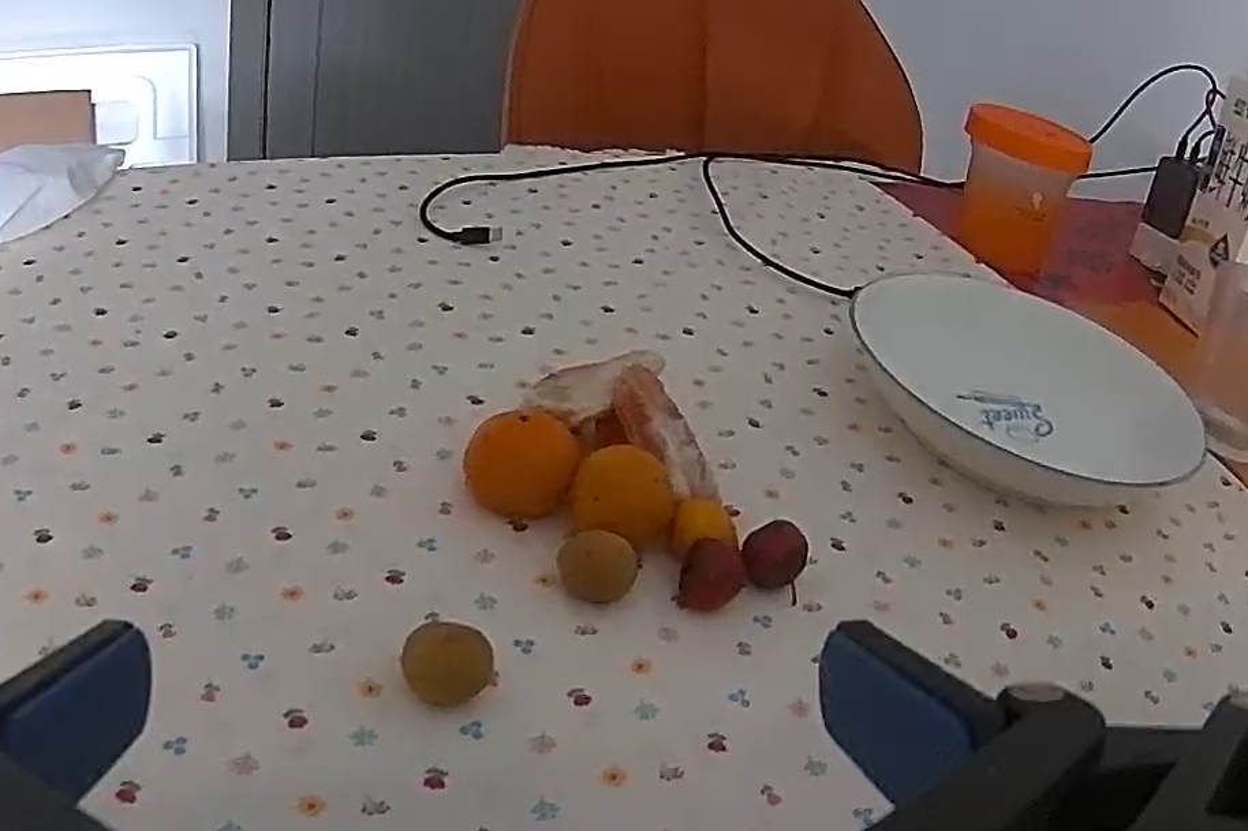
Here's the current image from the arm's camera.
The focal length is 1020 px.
1. I'd like to know the width of the brownish round fruit at x=445, y=657.
I'd put it at 1.1 in.
2. For my depth test, please say which of the brownish round fruit at x=445, y=657 and the white plate is the farther object.
The white plate, by depth.
3. Next, the distance between the white plate at x=1030, y=397 and the small yellow fruit at x=695, y=521.
Best guess: 10.4 in.
